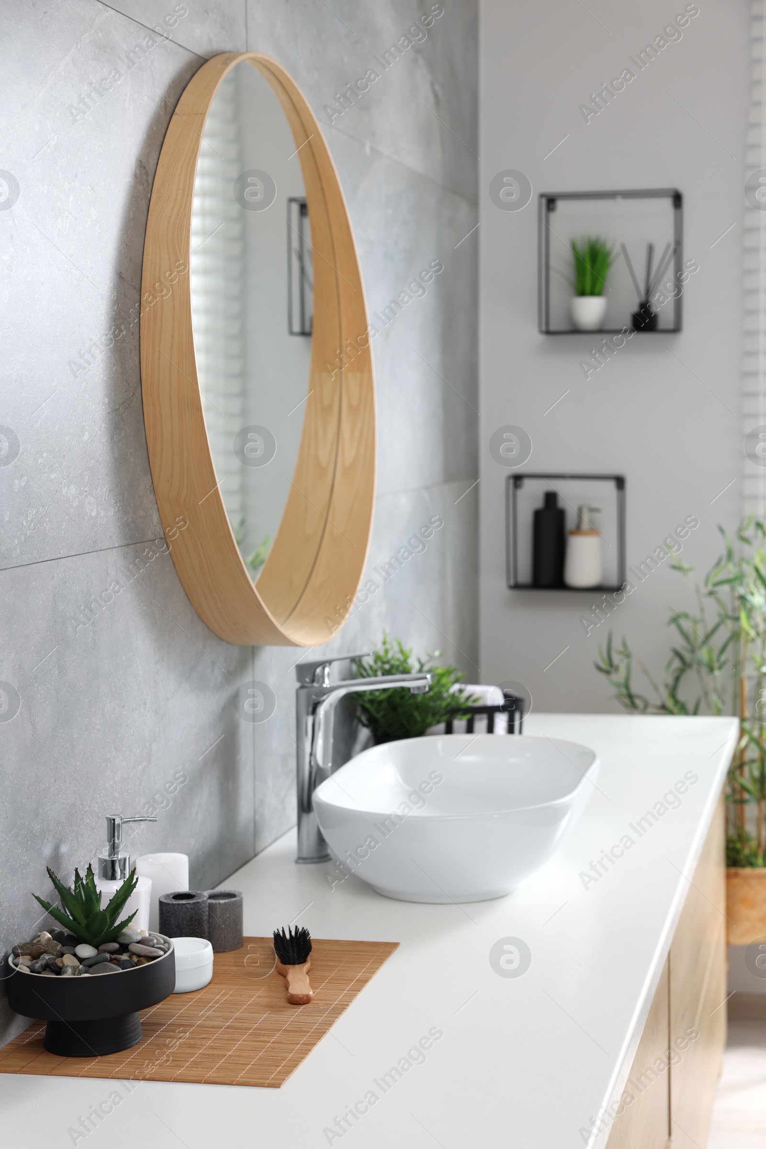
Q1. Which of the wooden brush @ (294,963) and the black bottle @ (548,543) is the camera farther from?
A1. the black bottle

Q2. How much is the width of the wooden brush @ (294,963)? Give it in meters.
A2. roughly 0.038 meters

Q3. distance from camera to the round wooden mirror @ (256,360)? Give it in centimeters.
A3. roughly 254.2 centimeters

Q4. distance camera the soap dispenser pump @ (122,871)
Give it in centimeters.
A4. roughly 207.3 centimeters

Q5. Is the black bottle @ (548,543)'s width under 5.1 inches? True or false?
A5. true

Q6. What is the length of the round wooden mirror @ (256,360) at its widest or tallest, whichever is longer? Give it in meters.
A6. roughly 0.795 meters

